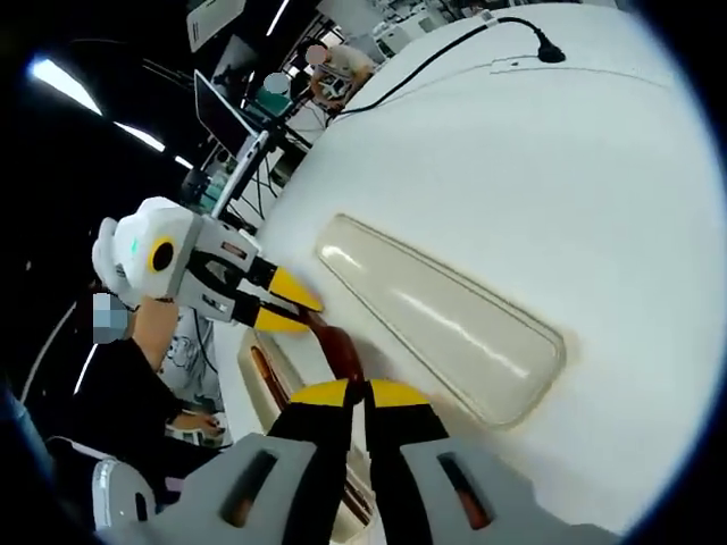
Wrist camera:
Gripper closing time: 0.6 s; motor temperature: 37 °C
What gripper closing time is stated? 0.6 s
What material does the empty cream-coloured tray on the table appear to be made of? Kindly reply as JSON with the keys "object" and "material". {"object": "tray", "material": "plastic"}
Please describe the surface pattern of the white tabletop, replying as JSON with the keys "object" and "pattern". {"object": "tabletop", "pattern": "plain"}
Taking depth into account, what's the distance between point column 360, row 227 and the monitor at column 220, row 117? roughly 20.3 in
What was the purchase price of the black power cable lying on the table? The price of the cable cannot be determined from the photo.
